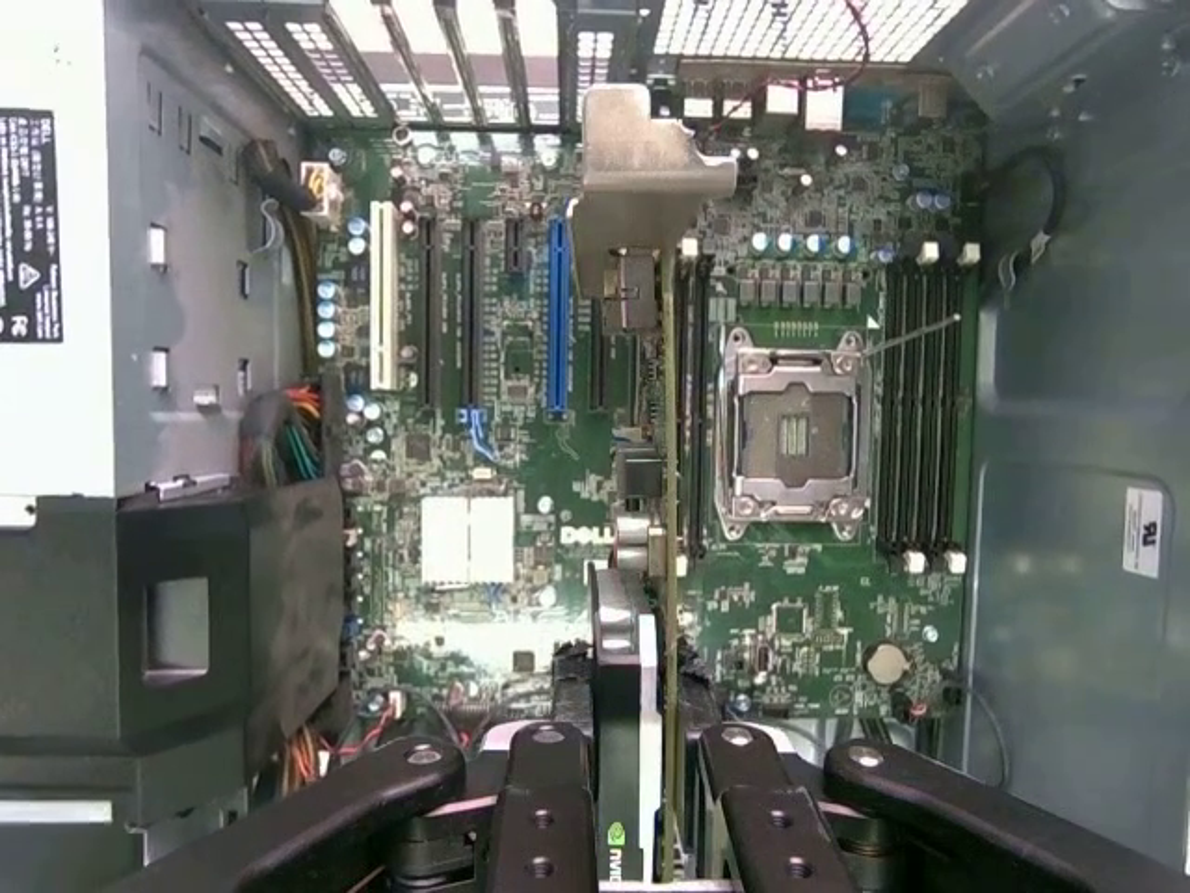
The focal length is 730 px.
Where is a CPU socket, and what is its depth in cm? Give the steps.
Location: (791, 408)
Edges: (793, 350), (793, 521)
Apparent span = 521 - 350 = 171 px
Real span ≈ 8.3 cm
Distance from the camera = focal length * real span / apparent span = 730 * 8.3 / 171 = 35.4 cm
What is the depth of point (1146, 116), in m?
0.249
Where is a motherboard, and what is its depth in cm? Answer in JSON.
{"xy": [497, 391], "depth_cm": 35.4}
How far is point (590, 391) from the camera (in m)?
0.353
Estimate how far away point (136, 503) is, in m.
0.215
